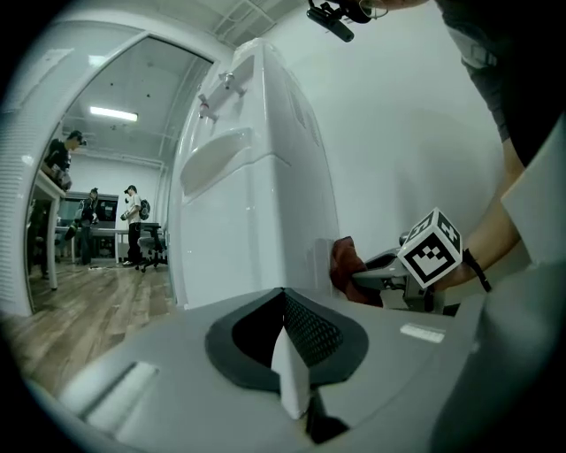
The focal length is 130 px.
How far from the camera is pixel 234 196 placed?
15.9 cm

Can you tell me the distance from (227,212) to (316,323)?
0.506ft

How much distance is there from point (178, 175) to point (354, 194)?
0.834 metres

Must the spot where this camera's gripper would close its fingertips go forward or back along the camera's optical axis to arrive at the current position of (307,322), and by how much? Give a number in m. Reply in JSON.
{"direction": "back", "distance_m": 0.041}

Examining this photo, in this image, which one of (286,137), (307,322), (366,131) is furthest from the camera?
(366,131)

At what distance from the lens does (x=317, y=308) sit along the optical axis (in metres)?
0.068

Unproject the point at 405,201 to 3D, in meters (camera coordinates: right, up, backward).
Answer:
(0.300, 0.058, -0.256)

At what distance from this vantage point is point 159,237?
1.533m

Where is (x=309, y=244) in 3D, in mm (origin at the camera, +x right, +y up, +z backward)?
(35, -27, -176)

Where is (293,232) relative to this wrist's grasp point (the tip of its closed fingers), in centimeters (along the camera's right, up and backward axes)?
(0.3, 4.5, -3.5)

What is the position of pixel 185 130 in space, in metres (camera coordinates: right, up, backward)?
(-0.648, 0.629, -0.660)

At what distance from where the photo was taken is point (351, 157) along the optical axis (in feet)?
1.097

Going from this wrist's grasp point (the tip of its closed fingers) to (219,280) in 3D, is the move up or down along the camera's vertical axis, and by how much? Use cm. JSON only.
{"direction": "down", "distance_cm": 2.8}

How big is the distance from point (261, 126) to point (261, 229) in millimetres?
126

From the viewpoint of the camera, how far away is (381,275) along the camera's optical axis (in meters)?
0.171

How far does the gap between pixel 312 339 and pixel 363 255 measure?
31.8 cm

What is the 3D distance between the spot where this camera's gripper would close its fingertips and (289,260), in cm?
2.8

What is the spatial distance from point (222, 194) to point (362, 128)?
0.421m

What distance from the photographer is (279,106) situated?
0.566 ft

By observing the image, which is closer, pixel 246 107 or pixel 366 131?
pixel 246 107

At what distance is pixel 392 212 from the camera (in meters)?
0.276

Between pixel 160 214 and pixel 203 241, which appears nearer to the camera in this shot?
pixel 203 241

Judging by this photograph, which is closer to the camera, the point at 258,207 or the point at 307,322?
the point at 307,322

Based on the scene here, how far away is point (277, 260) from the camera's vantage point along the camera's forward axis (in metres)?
0.125

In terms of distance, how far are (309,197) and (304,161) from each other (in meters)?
0.065

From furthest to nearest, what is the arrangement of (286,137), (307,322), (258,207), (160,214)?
(160,214)
(286,137)
(258,207)
(307,322)

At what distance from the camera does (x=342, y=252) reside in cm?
25.4
